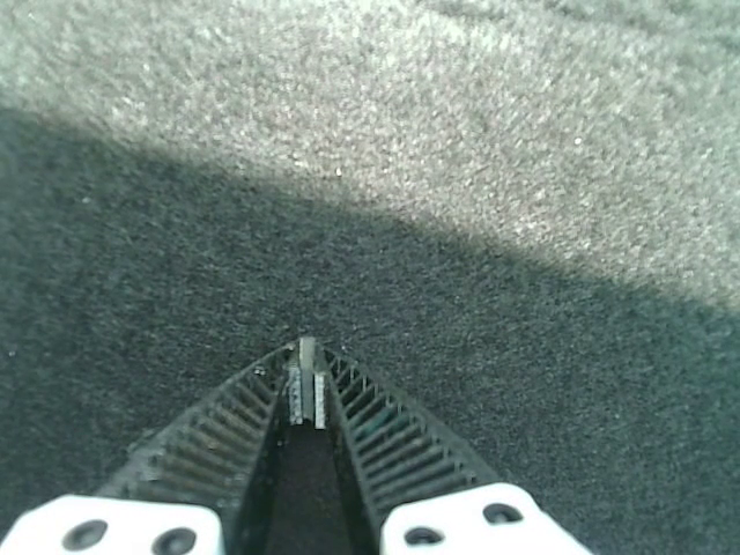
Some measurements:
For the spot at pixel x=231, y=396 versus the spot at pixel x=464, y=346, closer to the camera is the spot at pixel x=231, y=396.
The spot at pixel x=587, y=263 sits 15 cm from the camera.
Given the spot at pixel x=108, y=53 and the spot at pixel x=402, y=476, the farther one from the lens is the spot at pixel x=108, y=53.
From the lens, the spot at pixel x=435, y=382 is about 14 cm away.
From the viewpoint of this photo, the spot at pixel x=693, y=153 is 15 cm away.
